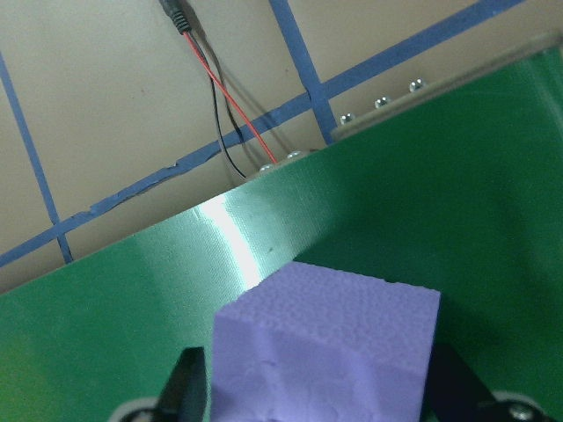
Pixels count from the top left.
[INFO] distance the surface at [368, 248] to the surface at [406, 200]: 2.4 centimetres.
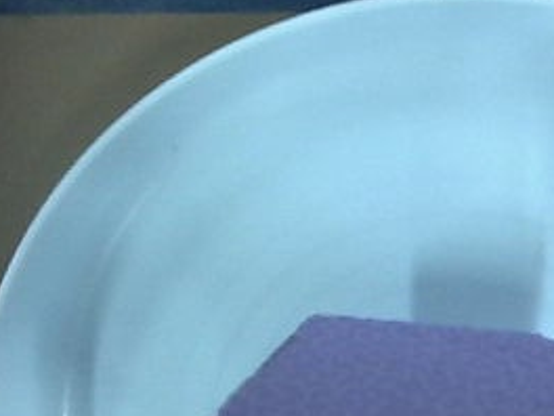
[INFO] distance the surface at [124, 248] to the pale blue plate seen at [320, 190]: 4.3 centimetres.
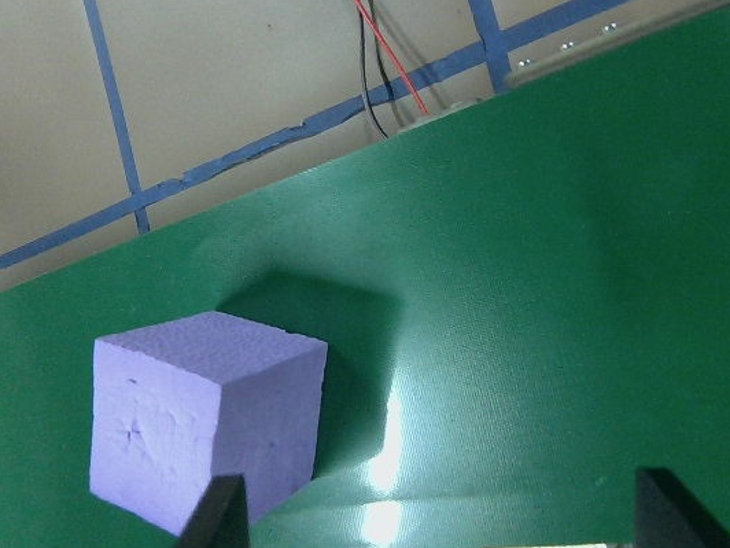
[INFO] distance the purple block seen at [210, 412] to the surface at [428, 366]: 7.7 centimetres.
